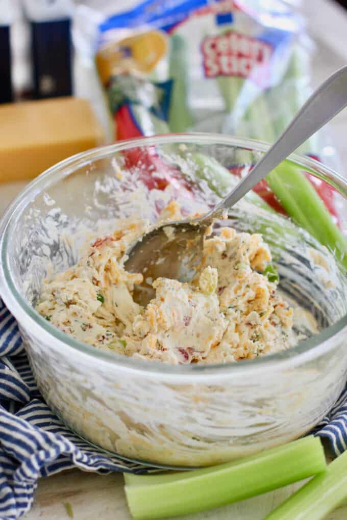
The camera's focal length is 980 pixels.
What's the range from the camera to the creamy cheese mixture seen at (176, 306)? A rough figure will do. Close to 20in.
